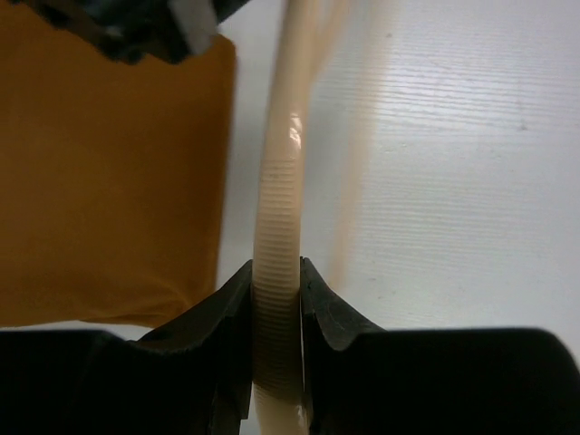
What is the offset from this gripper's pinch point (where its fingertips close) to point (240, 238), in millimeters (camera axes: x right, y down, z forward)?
(-39, -3, 158)

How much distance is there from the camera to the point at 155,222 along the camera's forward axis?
298 millimetres

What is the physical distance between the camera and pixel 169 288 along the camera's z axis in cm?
30.4

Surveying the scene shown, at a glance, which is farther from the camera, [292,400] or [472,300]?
[472,300]

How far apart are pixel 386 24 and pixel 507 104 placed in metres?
0.11

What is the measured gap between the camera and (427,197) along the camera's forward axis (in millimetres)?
284

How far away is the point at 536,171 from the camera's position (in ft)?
0.89

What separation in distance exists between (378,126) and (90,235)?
25.8 centimetres

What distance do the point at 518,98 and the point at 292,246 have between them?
252 mm

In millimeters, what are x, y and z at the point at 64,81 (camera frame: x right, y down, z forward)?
(-185, -113, 289)

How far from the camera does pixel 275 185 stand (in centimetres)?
11.5

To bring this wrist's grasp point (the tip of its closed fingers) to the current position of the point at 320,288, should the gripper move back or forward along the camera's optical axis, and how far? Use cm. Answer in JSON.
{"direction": "back", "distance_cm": 4.0}

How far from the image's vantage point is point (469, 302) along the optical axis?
28.7 centimetres

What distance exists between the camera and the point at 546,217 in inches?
10.77

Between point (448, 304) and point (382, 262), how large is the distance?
6.3 centimetres

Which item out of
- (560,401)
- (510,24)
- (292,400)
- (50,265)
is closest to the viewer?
(560,401)

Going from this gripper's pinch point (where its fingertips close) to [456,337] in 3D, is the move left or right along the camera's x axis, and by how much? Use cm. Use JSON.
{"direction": "right", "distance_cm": 2.1}

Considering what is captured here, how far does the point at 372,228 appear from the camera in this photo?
29.2cm

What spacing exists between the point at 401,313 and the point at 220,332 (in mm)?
245

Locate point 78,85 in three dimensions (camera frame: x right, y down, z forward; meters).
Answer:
(-0.173, -0.109, 0.288)

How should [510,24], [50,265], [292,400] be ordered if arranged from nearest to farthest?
1. [292,400]
2. [510,24]
3. [50,265]

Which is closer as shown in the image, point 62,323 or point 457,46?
point 457,46

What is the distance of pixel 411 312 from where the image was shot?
293 mm

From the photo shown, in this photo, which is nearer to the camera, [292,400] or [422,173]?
[292,400]

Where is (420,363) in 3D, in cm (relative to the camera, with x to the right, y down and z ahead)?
(1.1, 1.3, 3.1)

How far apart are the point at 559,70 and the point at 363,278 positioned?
21.5 cm

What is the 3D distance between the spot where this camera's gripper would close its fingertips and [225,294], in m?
0.05
